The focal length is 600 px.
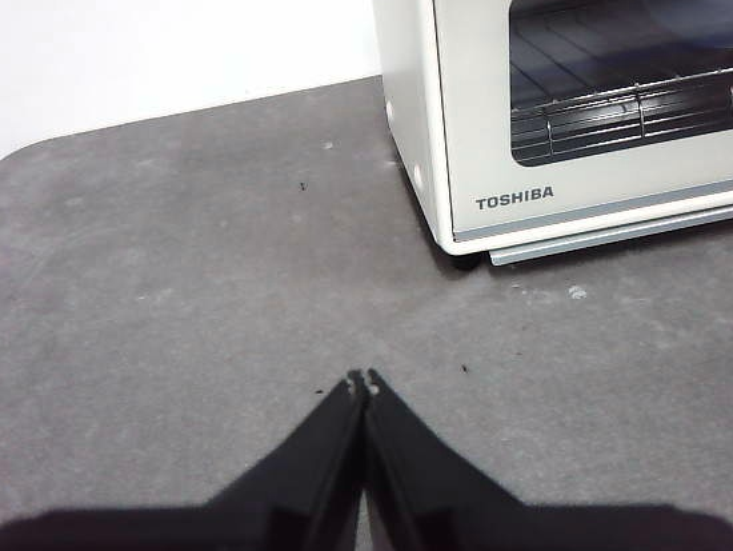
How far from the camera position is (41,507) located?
268 millimetres

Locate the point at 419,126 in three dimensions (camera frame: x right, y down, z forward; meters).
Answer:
(0.029, -0.081, 0.327)

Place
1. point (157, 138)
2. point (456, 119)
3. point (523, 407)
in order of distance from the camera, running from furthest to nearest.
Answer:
point (157, 138), point (456, 119), point (523, 407)

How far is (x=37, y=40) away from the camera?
641 mm

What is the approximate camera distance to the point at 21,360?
35.9 centimetres

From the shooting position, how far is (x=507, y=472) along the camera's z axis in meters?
0.246

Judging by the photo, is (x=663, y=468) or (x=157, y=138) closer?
(x=663, y=468)

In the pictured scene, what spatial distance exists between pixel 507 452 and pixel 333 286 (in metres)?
0.157

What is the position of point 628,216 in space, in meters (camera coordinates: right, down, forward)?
(0.142, -0.032, 0.331)

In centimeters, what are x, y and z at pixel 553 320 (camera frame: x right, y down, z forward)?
(9.7, 2.3, 31.5)

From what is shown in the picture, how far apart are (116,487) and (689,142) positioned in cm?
32.4

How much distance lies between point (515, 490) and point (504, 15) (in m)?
0.202

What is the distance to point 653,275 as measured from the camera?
332mm

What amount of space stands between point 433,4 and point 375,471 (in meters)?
0.222

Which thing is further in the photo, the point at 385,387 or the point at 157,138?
the point at 157,138

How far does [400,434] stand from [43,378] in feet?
1.016

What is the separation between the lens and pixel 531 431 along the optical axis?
0.261 m

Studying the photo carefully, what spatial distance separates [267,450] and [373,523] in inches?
6.81

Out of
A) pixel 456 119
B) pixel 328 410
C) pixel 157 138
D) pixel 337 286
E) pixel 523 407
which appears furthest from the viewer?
pixel 157 138

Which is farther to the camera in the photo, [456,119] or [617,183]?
[617,183]

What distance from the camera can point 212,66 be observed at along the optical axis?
67.7 cm

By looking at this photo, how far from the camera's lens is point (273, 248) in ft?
1.384

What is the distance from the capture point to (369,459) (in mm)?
108
